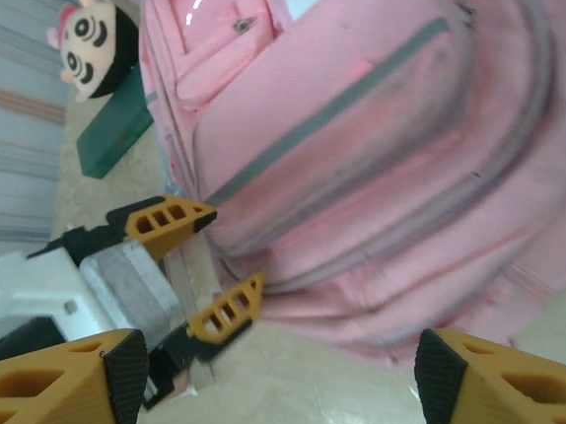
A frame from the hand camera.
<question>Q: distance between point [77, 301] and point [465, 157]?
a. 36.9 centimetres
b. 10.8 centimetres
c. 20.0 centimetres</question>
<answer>c</answer>
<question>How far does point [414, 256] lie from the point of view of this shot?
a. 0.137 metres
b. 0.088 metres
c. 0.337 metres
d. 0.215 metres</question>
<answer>d</answer>
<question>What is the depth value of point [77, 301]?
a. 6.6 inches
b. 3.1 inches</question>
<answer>a</answer>
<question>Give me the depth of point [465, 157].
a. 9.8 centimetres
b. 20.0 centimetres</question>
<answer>b</answer>
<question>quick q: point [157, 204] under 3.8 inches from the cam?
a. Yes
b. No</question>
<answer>b</answer>
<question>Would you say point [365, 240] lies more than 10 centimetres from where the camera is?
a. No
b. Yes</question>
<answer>b</answer>
